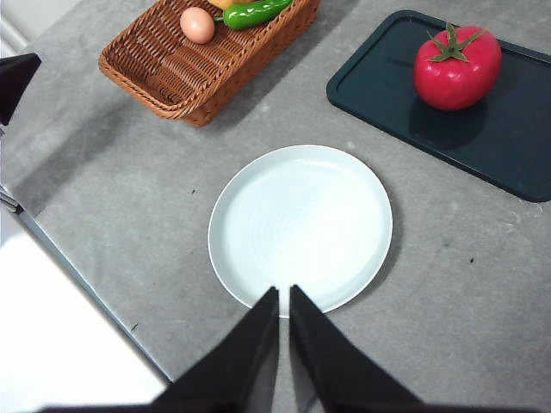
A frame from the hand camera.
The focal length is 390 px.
Q1. Give me the depth of the table at [482, 284].
Options: 0.118 m | 0.199 m | 0.335 m | 0.563 m
A1. 0.335 m

Q2. How far away does the spot at pixel [325, 132] sit from the point where this was shot?
Options: 0.240 m | 0.447 m
A2. 0.447 m

Q3. does the spot at pixel [233, 280] sit closer to the lens than the spot at pixel [515, 363] does
Options: Yes | No
A3. No

Q4. farther from camera: the spot at pixel [74, 110] than the spot at pixel [367, 330]?
Options: Yes | No
A4. Yes

Q5. Where along the depth axis is the spot at pixel [122, 181], counting from the camera?
Options: 1.076 m | 0.224 m | 0.491 m
A5. 0.491 m

Q6. So how far away from us is the spot at pixel [258, 98] in this picture?
Options: 1.850 m | 0.958 m | 3.570 m | 0.496 m
A6. 0.496 m

Q7. The spot at pixel [515, 363] is how far from the table at [482, 284]?
Options: 0.065 m | 0.033 m | 0.008 m | 0.016 m
A7. 0.065 m

